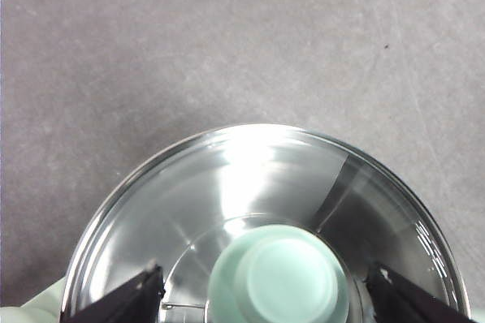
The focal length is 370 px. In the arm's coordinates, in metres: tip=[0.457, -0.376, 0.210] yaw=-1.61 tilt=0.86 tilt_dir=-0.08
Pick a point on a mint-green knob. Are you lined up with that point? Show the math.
Mint-green knob: pixel (280, 290)
Going straight down, the gripper lands at: (269, 274)
Gap right in the picture ≈ 0.002 m
Gap up in the picture ≈ -0.009 m
Picture right, in the arm's axes = (cos(yaw), sin(yaw)) = (cos(-1.61), sin(-1.61)) = (-0.039, -0.999)
Picture up, in the arm's axes = (-sin(yaw), cos(yaw)) = (0.999, -0.039)
Move = gap right × picture right + gap up × picture up = 0.002 × (-0.039, -0.999) + (-0.009) × (0.999, -0.039) = (-0.009, -0.002) m
Target = tip + move = (0.457, -0.376) + (-0.009, -0.002) = (0.448, -0.378) m
Length of the move = √((-0.009)² + (-0.002)²) = 0.009 m
Lined up (within 0.02 m)? 0.009 < 0.02, so yes
